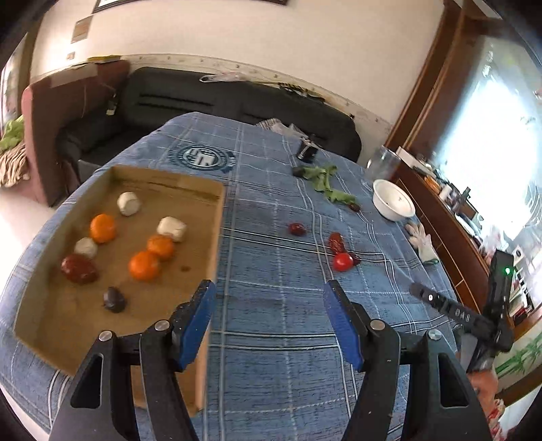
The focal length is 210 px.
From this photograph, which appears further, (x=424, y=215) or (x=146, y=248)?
(x=424, y=215)

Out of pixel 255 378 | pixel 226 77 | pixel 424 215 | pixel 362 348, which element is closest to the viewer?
pixel 362 348

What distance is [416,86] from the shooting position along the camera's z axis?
3.082 feet

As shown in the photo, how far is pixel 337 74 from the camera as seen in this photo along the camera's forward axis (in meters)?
1.193

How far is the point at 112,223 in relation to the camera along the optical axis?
0.667 feet

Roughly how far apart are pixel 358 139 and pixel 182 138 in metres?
1.300

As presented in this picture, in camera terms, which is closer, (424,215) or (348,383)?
(348,383)

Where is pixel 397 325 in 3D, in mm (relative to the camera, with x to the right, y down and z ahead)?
(203, 155, 263)

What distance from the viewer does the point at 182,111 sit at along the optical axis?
3.776ft

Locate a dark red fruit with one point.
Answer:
(80, 268)

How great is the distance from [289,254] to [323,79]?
1521mm

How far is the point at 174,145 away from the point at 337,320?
19.22 inches

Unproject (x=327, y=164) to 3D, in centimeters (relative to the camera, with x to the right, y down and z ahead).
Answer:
(18.3, -20.8, 63.3)

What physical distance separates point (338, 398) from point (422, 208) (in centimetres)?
98.6

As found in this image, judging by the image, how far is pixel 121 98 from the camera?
1.020 meters

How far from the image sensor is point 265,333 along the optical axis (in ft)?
0.681

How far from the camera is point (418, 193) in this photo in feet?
2.867

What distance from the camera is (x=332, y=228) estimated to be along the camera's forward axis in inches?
14.82
